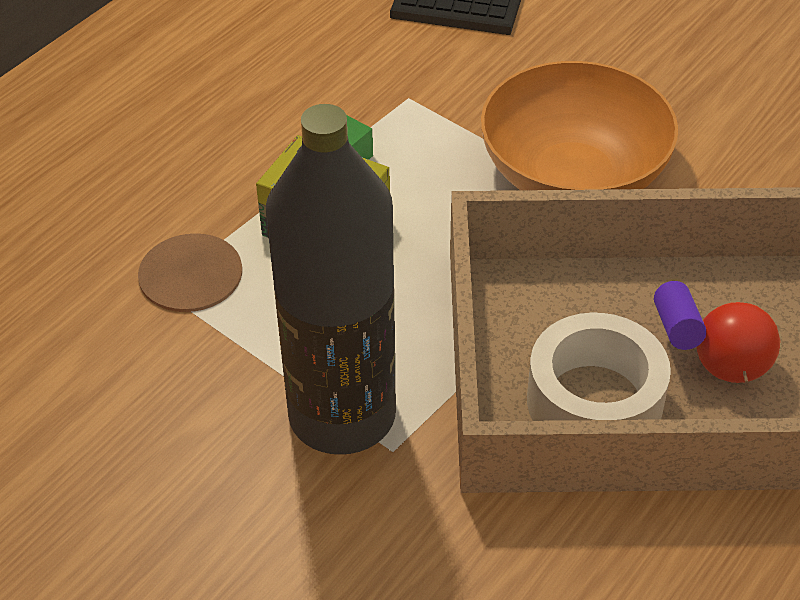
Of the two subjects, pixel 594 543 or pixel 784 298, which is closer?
pixel 594 543

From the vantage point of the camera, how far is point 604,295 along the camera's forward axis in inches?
48.17

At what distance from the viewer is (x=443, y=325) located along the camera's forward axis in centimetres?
120.6

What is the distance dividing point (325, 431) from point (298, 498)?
0.183 feet

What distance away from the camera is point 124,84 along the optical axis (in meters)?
1.426

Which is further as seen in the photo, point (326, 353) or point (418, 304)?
point (418, 304)

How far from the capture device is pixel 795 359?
1.174m

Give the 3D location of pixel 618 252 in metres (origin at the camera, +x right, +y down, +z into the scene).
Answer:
(0.194, -0.042, 1.249)

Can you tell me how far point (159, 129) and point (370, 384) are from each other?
447 mm

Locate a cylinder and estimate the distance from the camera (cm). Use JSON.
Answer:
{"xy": [679, 315], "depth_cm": 112.1}

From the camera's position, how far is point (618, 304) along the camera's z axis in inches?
47.89

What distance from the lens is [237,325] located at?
3.962 ft

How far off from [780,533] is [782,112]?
1.625ft

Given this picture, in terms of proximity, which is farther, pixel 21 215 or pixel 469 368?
pixel 21 215

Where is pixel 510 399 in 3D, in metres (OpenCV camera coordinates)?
(0.090, 0.081, 1.148)

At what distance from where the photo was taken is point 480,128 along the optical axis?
137.7 cm

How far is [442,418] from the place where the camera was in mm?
1140

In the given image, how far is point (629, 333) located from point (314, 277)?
0.979ft
